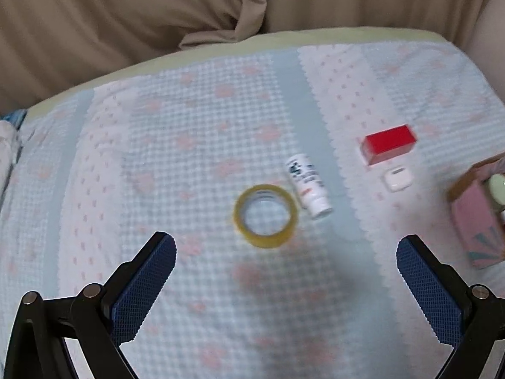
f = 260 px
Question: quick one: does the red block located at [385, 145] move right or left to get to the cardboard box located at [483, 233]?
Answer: Right.

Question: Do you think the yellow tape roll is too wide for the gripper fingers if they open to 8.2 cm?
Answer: Yep.

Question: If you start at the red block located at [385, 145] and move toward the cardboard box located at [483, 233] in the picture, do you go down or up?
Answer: Down.

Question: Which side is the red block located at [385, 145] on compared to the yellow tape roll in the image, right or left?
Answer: Right.

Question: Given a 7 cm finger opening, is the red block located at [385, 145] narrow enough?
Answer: Yep.

